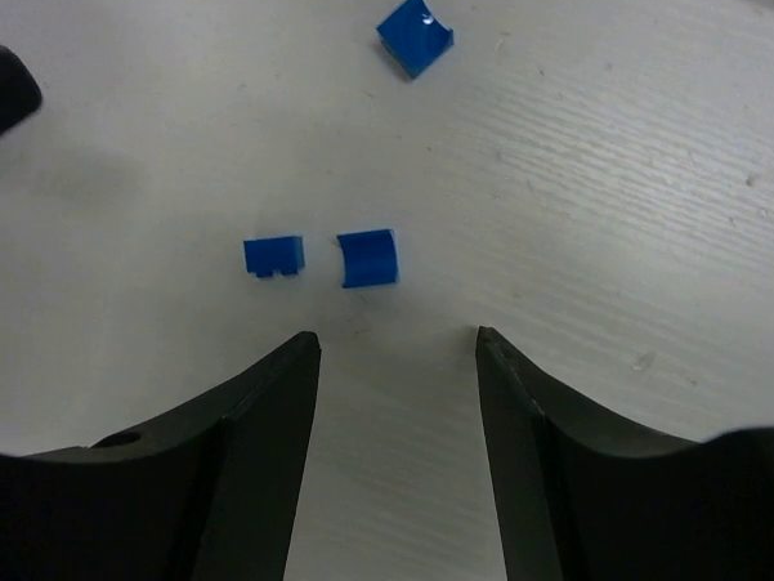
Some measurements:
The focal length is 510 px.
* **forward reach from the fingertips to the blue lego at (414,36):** 6.2 cm
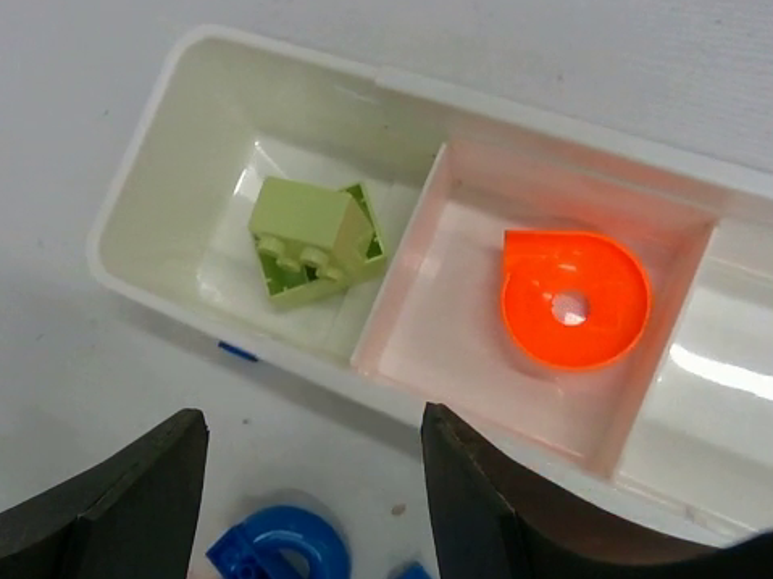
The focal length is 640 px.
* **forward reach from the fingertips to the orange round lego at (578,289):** 6.8 cm
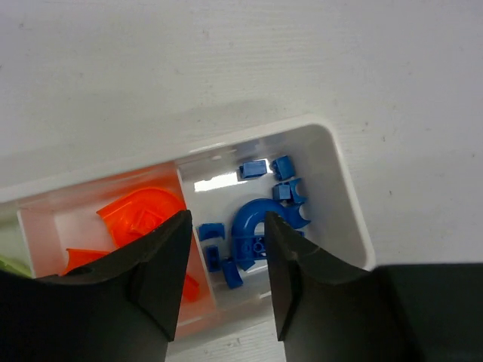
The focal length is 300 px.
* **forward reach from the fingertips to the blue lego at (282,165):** 6.1 cm
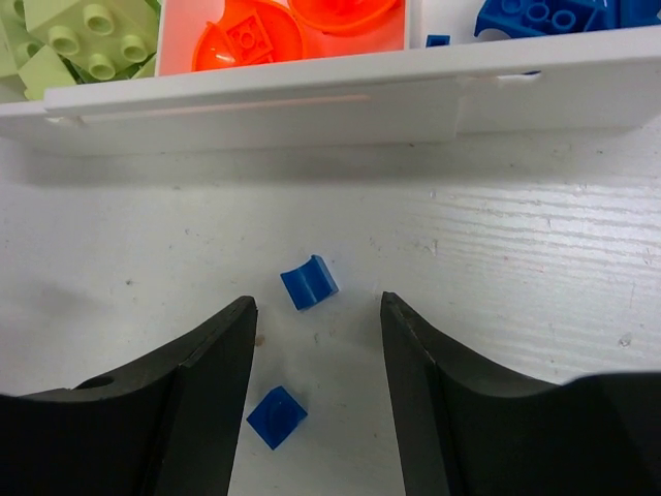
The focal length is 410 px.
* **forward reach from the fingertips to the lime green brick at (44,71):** 8.0 cm
